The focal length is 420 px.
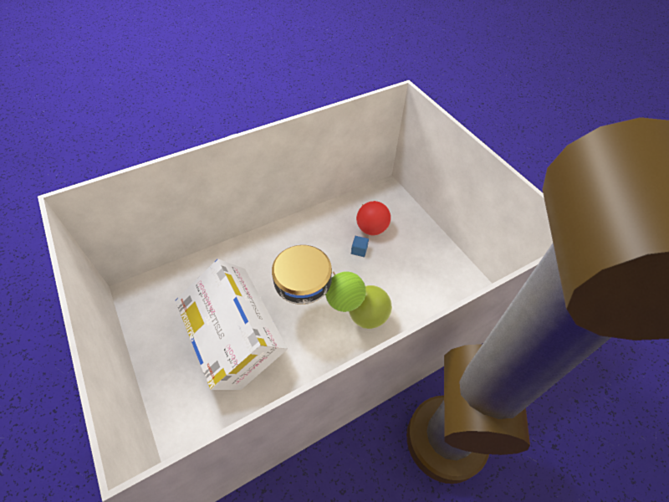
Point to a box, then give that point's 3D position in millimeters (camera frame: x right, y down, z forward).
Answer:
[229,326], at (-146, 105, 591)

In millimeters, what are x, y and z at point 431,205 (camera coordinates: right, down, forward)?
(188, -89, 828)

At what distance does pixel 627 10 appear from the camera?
4.724 ft

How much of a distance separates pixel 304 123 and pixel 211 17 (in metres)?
0.897

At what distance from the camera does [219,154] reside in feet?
2.134

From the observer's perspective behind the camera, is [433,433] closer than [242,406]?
Yes

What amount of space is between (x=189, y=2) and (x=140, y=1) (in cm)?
16.1

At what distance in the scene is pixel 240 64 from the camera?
3.862 ft

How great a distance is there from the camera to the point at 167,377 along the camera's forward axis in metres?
0.637

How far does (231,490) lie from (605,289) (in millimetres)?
520

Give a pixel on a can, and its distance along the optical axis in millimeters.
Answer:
(302, 274), 590 millimeters

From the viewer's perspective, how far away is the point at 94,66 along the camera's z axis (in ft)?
3.778

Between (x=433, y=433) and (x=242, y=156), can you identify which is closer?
(x=433, y=433)

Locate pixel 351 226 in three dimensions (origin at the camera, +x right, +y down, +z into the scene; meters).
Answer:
(0.033, -0.048, 0.826)

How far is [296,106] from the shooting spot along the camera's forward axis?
1.063 metres

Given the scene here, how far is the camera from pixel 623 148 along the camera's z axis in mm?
218

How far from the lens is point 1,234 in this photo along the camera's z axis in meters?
0.797

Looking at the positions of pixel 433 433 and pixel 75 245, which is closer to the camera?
pixel 433 433

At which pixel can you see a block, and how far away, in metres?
[360, 246], 0.764 metres

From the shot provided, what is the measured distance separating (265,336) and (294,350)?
0.099 meters
